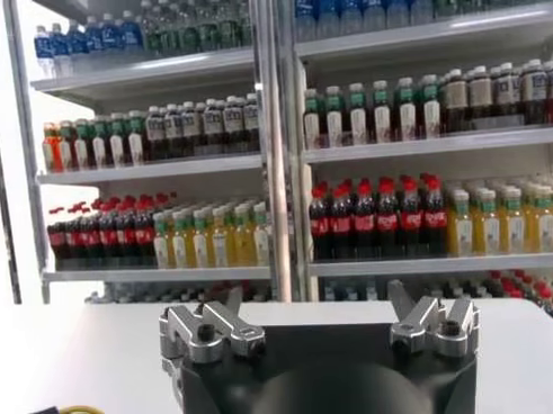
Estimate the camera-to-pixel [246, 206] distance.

1.26 metres

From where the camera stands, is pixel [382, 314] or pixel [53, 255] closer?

pixel [382, 314]

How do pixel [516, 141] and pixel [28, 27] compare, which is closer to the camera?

pixel [516, 141]

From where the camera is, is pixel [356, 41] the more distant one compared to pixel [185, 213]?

no

